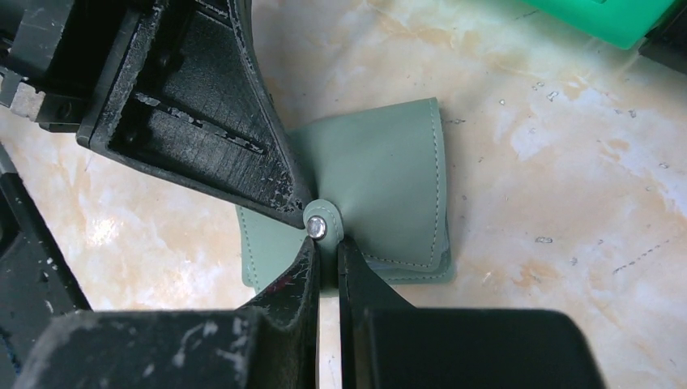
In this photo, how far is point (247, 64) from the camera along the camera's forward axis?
0.410 ft

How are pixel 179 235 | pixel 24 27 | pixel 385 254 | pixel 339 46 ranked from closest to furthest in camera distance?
pixel 24 27, pixel 385 254, pixel 339 46, pixel 179 235

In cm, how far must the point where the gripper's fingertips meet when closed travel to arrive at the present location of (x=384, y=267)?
2.3

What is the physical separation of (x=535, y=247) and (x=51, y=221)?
293 mm

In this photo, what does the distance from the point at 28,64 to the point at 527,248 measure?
0.179 metres

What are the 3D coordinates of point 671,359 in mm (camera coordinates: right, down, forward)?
(117, 58, 124)

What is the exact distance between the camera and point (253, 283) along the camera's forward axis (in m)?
0.166

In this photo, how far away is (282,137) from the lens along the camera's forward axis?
13.8 centimetres

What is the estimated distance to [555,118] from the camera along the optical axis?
0.463 feet

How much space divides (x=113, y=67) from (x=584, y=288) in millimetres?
185

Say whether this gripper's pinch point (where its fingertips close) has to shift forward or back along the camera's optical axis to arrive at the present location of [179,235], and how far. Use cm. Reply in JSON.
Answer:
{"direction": "forward", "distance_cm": 5.0}

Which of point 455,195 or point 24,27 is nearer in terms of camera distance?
point 24,27

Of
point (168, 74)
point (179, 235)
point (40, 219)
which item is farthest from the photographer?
point (40, 219)

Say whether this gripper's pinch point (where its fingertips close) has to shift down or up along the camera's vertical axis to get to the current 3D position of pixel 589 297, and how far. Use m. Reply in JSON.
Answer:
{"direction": "down", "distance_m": 0.018}

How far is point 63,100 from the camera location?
103 millimetres

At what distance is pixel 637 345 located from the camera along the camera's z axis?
0.127 meters

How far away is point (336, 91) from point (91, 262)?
19.0 cm

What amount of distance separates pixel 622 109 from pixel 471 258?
0.082 metres

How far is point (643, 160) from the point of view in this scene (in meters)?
0.130

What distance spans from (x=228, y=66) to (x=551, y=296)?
0.153m

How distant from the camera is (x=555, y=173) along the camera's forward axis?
5.50 inches

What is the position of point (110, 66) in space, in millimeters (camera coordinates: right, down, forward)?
(-75, -42, 111)

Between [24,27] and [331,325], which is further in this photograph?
[331,325]

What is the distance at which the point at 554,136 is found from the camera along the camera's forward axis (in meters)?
0.141

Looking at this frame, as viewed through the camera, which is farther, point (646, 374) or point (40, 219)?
point (40, 219)

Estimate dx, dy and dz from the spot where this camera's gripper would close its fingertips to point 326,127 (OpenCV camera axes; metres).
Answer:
(-0.003, -0.051, 0.005)

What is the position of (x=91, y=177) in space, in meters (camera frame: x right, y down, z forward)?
(-0.165, -0.012, 0.226)
